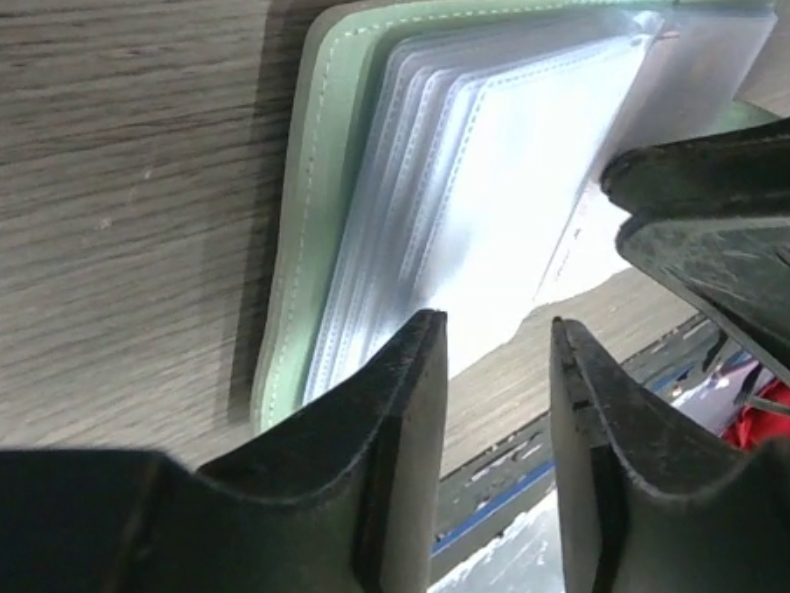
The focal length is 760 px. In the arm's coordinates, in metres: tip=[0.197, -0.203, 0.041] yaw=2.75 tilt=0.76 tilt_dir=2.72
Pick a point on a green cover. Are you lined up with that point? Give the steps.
Green cover: at (355, 34)
Where the gripper would land, going straight down: (443, 274)
Error right in the picture ≈ -0.006 m
Error up in the picture ≈ 0.058 m
Picture right, in the arm's axes = (cos(yaw), sin(yaw)) = (cos(2.75), sin(2.75)) = (-0.924, 0.382)
Picture up, in the arm's axes = (-sin(yaw), cos(yaw)) = (-0.382, -0.924)
Move = error right × picture right + error up × picture up = -0.006 × (-0.924, 0.382) + 0.058 × (-0.382, -0.924) = (-0.017, -0.056) m
Target = tip + move = (0.197, -0.203) + (-0.017, -0.056) = (0.180, -0.259) m
Length of the move = √((-0.017)² + (-0.056)²) = 0.059 m
Lined up (within 0.02 m)? 0.059 ≥ 0.02, so no
